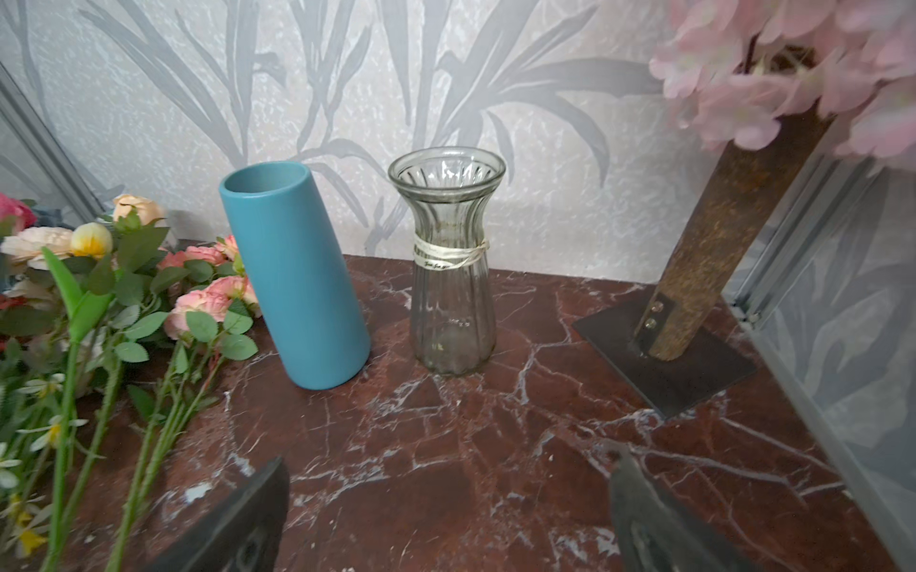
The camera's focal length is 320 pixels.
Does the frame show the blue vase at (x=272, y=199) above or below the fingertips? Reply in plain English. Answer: The blue vase at (x=272, y=199) appears above the fingertips in the frame.
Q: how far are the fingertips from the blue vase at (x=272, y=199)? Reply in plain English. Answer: The separation between the fingertips and the blue vase measures 230 mm.
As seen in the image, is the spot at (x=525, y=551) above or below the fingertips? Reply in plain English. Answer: In the image, the spot at (x=525, y=551) is below the fingertips.
